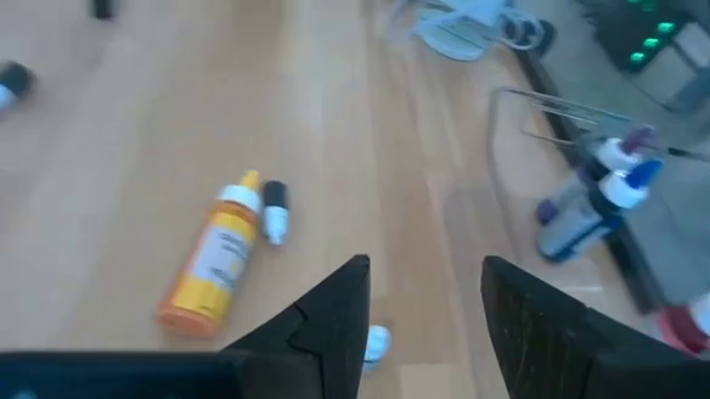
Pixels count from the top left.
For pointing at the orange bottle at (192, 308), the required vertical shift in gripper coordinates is down.
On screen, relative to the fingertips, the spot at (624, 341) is lower.
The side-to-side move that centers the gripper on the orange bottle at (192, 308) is 11 cm left.
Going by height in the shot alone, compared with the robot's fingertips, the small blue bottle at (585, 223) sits higher.
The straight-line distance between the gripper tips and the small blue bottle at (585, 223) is 27 cm.
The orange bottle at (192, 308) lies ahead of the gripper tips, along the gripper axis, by 8 cm.
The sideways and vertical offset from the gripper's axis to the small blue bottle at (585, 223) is 15 cm right and 6 cm down.
